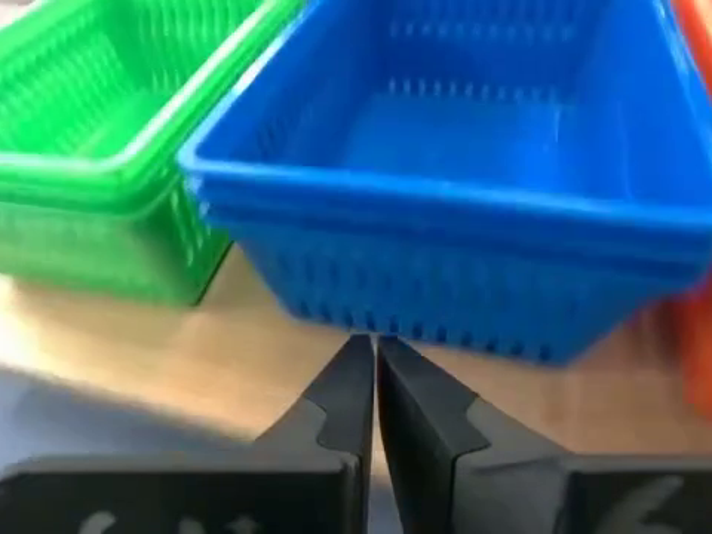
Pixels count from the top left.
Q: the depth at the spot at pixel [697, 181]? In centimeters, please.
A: approx. 10.6 cm
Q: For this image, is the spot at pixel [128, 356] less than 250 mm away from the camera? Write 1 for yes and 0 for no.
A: 1
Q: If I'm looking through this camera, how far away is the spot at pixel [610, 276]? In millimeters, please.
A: approx. 105 mm
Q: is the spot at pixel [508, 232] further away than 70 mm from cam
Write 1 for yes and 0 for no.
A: 1
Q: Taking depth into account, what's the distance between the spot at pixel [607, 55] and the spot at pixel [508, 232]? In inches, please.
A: approx. 5.3 in
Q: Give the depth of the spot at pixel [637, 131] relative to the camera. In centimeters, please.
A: approx. 14.8 cm
